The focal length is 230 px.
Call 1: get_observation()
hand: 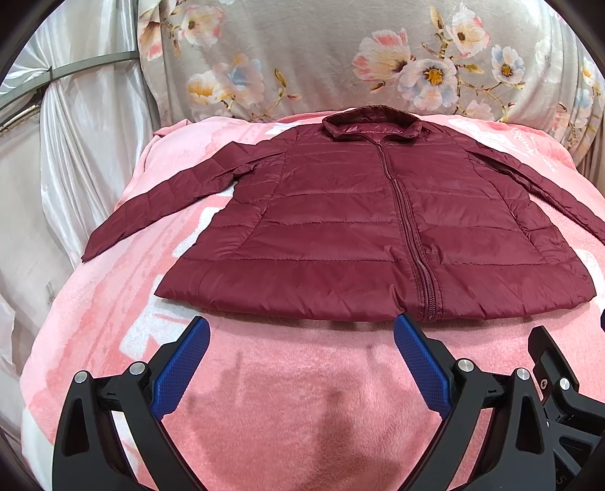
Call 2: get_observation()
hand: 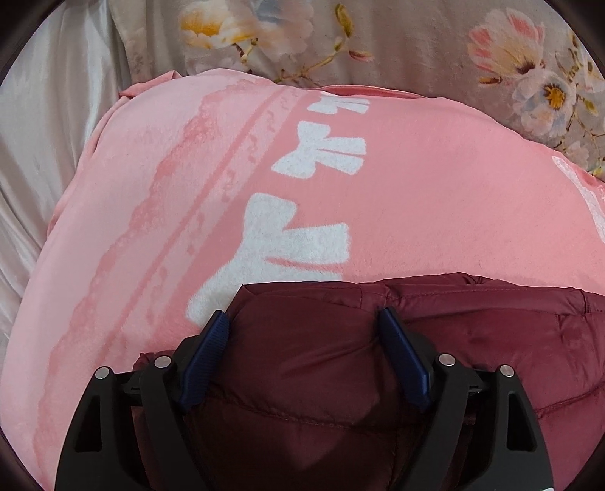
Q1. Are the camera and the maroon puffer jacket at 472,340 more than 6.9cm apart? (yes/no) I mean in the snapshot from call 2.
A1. Yes.

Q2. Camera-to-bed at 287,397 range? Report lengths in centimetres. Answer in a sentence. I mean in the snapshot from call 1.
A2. The distance between the lens and the bed at 287,397 is 14.5cm.

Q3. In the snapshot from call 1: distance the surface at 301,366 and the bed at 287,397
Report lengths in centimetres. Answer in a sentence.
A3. The surface at 301,366 and the bed at 287,397 are 2.6cm apart.

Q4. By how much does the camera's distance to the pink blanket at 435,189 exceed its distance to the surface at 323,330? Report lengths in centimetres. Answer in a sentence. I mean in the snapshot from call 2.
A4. The camera's distance to the pink blanket at 435,189 is greater than its distance to the surface at 323,330 by 9.7cm.

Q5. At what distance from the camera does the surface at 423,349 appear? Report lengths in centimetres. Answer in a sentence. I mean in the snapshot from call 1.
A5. The surface at 423,349 is at a depth of 8.0cm.

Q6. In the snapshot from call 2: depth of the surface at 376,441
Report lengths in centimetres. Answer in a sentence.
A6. The surface at 376,441 is at a depth of 7.1cm.

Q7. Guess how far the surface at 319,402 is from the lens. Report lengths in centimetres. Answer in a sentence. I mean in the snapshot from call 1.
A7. The distance between the lens and the surface at 319,402 is 13.9cm.

